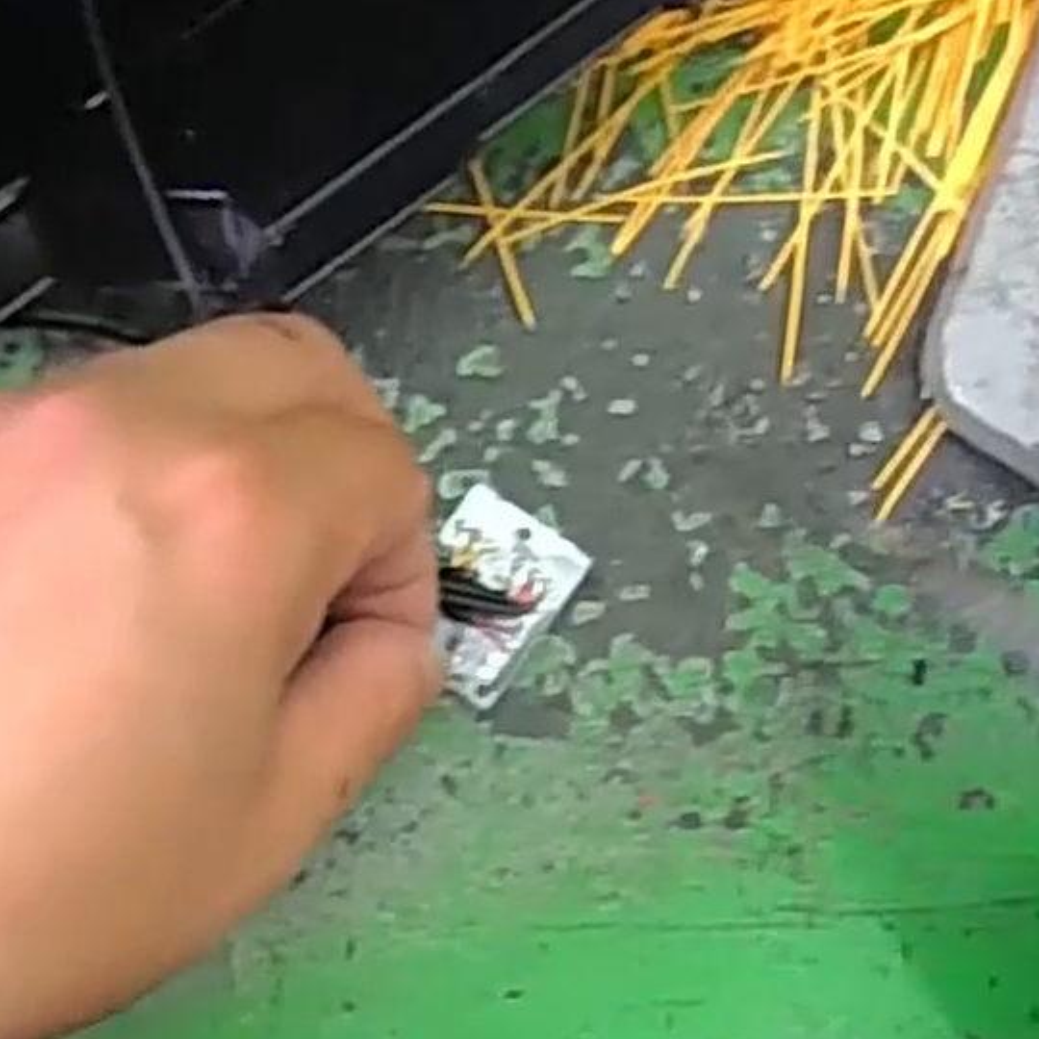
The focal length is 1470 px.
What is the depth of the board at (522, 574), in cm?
25.8
